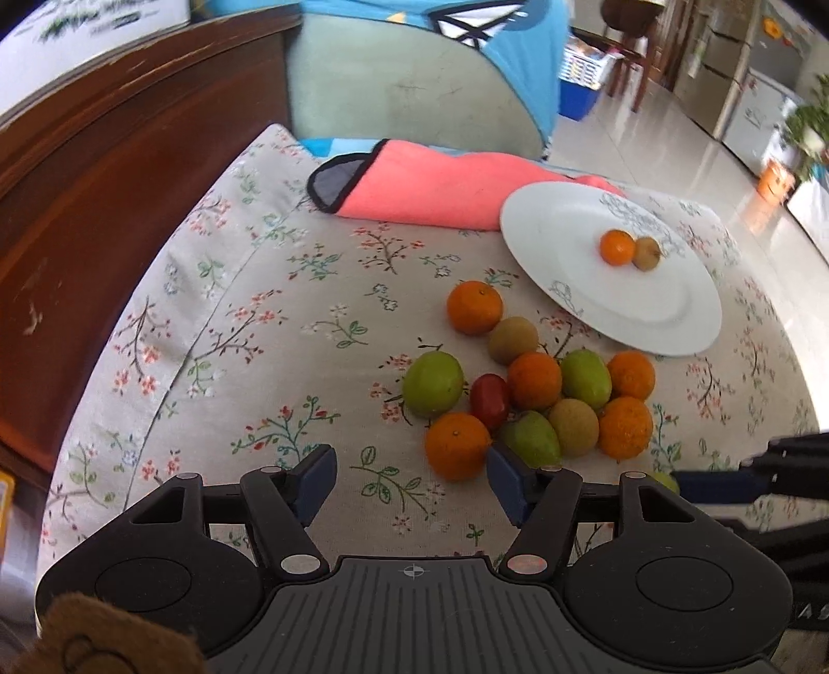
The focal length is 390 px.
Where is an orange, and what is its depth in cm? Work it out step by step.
Pixel: (456, 443)
Endpoints: (445, 479), (466, 413)
Apparent size = sqrt((466 - 445)^2 + (479 - 413)^2) = 69 px
Real size ≈ 3.2 cm
Distance from the camera = focal length * real size / apparent size = 390 * 3.2 / 69 = 18.1 cm
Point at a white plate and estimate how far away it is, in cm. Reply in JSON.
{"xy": [666, 310], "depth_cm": 25.5}
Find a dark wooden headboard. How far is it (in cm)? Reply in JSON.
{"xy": [116, 209], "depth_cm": 17.5}
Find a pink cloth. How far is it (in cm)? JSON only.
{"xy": [413, 183], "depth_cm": 28.7}
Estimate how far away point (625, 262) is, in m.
0.272
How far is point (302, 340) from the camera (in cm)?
22.2
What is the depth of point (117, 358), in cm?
17.5
